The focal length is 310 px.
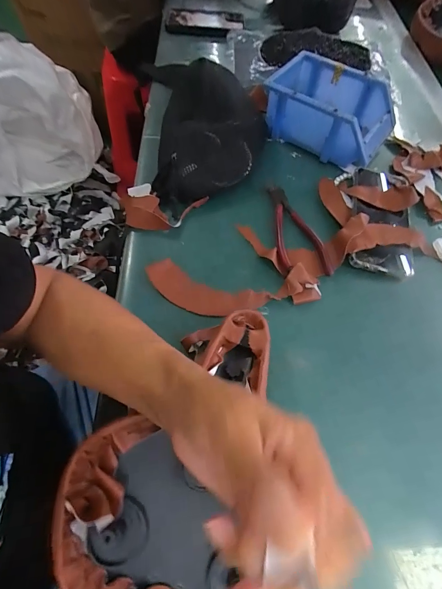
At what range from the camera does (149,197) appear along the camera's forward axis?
40.6 cm

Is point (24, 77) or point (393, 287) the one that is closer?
point (393, 287)

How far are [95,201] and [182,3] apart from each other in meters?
0.83

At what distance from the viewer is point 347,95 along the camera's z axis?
0.49 metres

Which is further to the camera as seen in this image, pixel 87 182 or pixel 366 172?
pixel 87 182

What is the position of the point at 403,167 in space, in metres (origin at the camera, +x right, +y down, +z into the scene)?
(0.279, -0.194, 0.478)

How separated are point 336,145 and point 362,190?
3.31 inches

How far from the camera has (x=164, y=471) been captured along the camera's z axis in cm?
23.8

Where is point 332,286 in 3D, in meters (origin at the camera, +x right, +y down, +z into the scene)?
(0.132, -0.009, 0.370)

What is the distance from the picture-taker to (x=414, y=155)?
47.5cm

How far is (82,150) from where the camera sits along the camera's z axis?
124.2 centimetres

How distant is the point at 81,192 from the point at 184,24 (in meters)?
0.86

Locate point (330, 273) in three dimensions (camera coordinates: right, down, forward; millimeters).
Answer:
(132, -25, 379)

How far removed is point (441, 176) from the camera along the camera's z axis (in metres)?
0.48

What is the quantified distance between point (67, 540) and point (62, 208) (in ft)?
4.34

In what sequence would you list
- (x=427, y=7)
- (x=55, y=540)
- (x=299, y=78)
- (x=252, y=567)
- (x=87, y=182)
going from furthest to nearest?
(x=87, y=182) → (x=427, y=7) → (x=299, y=78) → (x=55, y=540) → (x=252, y=567)

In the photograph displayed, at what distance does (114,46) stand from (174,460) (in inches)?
48.79

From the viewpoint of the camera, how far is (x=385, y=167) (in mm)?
498

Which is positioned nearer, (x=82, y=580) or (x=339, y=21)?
(x=82, y=580)

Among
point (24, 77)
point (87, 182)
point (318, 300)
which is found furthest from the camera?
point (87, 182)

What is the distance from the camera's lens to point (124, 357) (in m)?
0.23

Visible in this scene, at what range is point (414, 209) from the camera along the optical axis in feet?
1.40

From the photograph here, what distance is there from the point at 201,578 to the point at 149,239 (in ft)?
1.10
